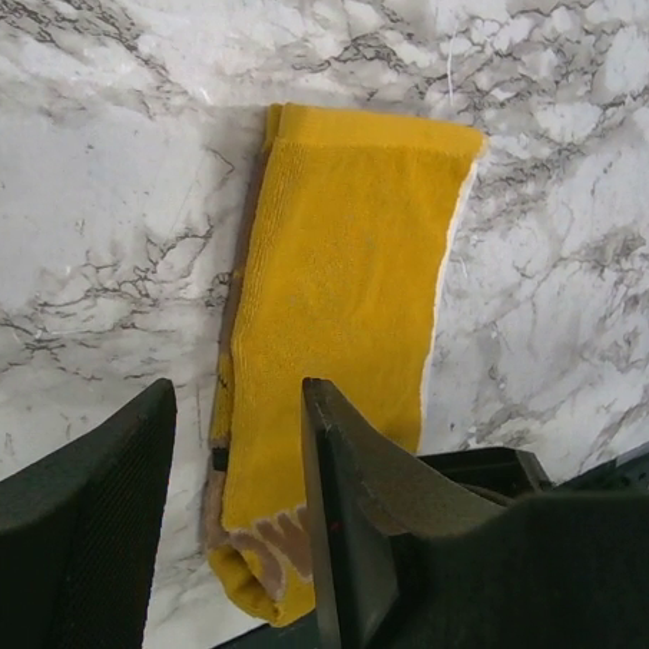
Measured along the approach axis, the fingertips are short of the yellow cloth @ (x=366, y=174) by 6 inches.
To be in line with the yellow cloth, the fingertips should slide 2 inches to the right.
